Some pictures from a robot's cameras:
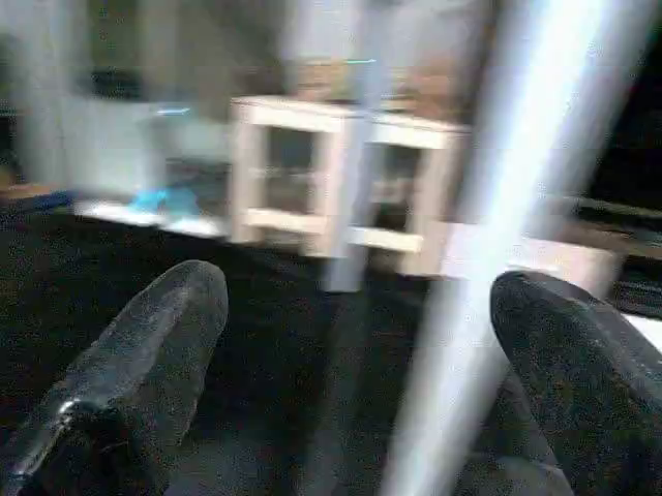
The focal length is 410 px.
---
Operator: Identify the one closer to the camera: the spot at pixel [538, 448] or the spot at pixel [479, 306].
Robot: The spot at pixel [479, 306]
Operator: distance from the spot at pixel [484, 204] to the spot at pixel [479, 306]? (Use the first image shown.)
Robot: 6.7 centimeters
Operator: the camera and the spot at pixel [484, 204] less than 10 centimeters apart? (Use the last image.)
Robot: No
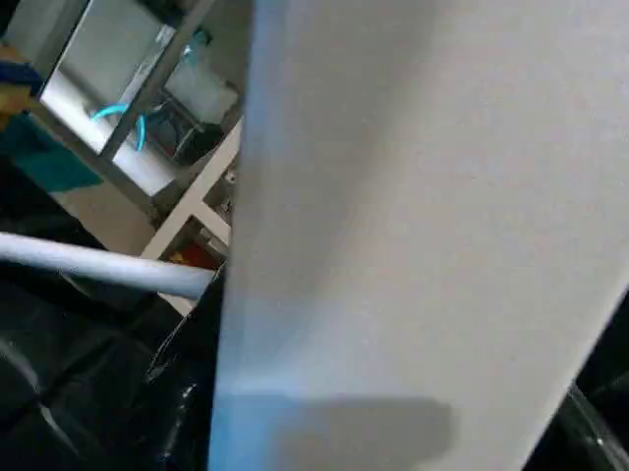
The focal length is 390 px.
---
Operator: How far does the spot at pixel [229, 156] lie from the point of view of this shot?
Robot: 131.7 centimeters
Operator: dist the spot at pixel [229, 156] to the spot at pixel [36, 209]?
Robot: 80.7 centimeters
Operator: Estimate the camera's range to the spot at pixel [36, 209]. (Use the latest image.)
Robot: 55.6 centimeters
